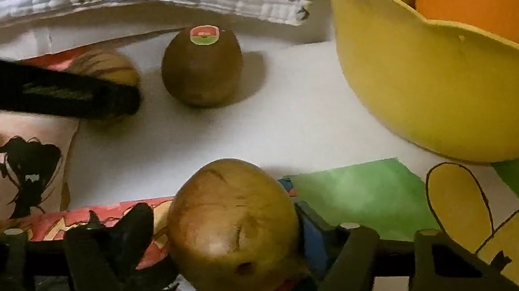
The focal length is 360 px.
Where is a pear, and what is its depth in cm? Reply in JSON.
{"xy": [233, 231], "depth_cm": 10.4}
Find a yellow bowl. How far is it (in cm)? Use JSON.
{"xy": [455, 100], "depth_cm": 14.4}
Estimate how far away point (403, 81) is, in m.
0.162
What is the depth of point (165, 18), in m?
0.272
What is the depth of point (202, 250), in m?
0.105
